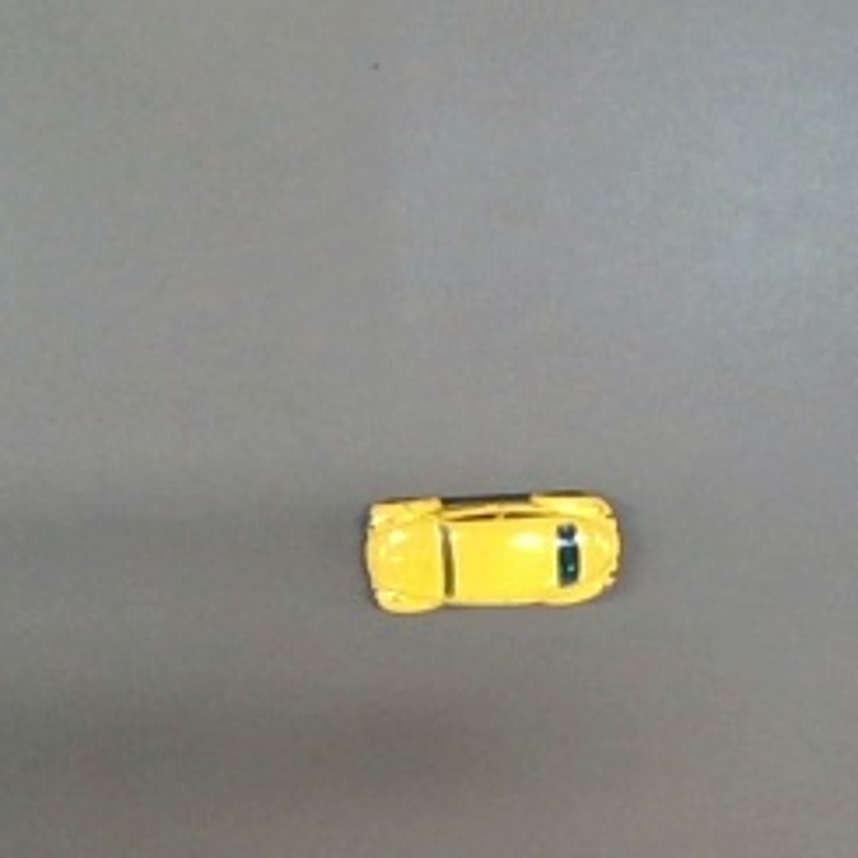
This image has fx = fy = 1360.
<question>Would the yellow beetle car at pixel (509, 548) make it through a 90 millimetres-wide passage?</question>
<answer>yes</answer>
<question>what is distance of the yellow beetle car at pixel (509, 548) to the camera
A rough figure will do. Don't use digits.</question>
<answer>five hundred forty-seven millimetres</answer>
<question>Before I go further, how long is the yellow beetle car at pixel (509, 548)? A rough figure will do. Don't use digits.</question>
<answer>one hundred four millimetres</answer>
